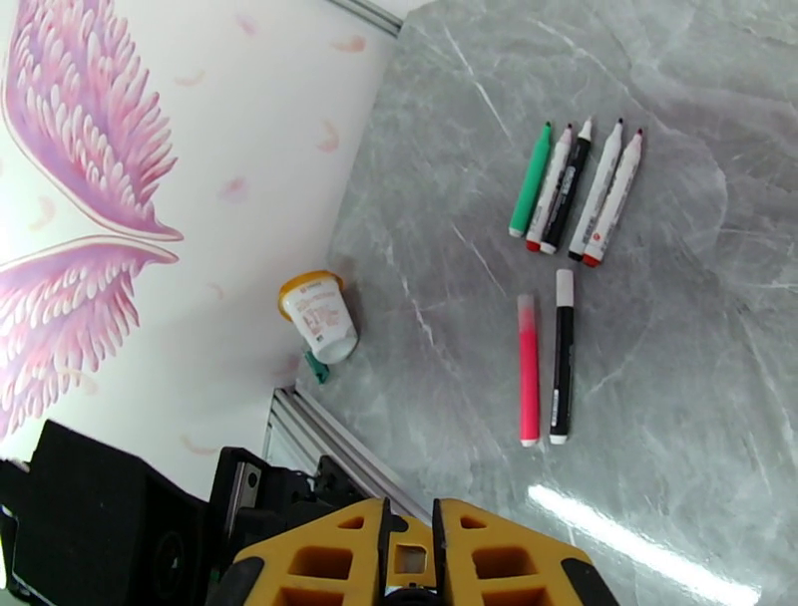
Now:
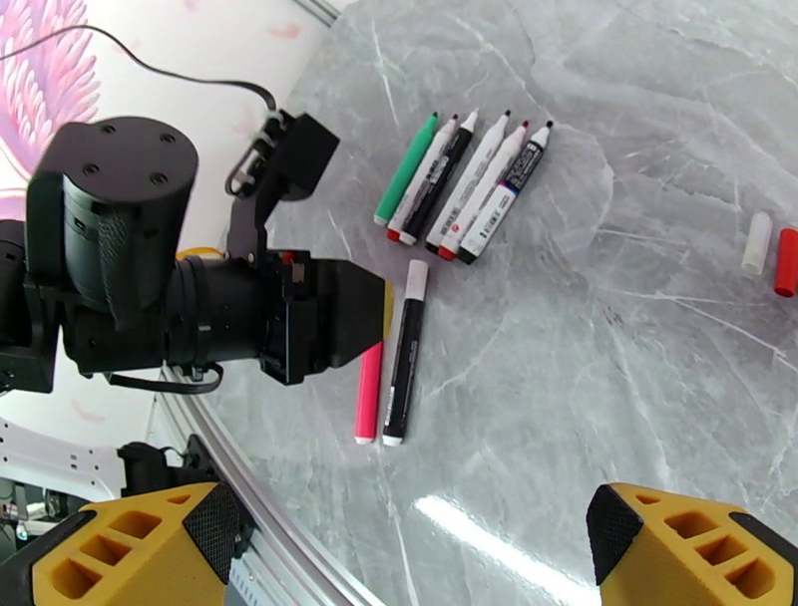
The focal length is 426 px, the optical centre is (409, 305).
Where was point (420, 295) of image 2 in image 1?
[570, 302]
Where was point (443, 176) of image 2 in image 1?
[573, 187]
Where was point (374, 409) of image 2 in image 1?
[536, 411]
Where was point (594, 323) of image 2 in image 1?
[727, 314]
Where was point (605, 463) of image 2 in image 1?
[745, 433]
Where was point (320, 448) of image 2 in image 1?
[480, 454]
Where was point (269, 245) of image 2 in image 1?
[389, 262]
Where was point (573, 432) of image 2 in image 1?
[718, 410]
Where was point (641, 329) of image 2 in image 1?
[764, 315]
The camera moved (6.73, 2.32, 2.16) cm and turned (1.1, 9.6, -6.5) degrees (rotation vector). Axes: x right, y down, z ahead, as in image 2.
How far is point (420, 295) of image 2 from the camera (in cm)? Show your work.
In image 1: (570, 302)
Lens distortion: too large to triangulate
Estimated depth ≈ 32.8 cm
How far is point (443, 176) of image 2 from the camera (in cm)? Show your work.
In image 1: (573, 187)
Lens distortion: too large to triangulate
Estimated depth ≈ 34.3 cm
